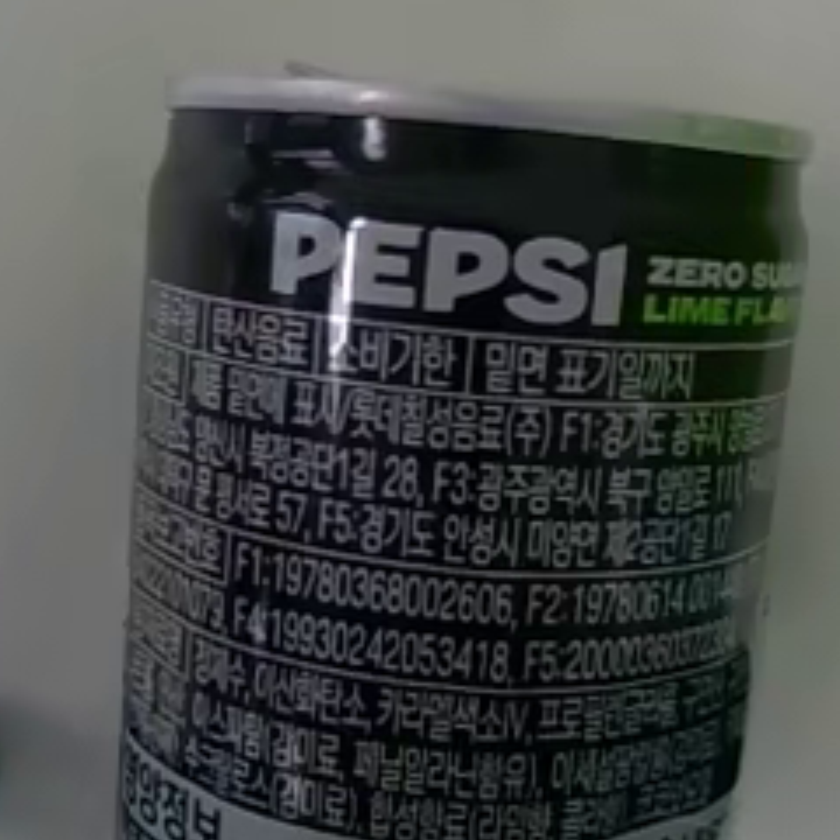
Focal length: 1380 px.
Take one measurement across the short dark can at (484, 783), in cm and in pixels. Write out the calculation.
Physical span: about 4.7 cm
Edge pixels: (121, 761), (732, 799)
Span in the image = sqrt((732 - 121)^2 + (799 - 761)^2) = 612 px
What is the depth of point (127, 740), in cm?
10.8
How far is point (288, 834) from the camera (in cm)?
9.5
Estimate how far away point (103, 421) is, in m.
0.138
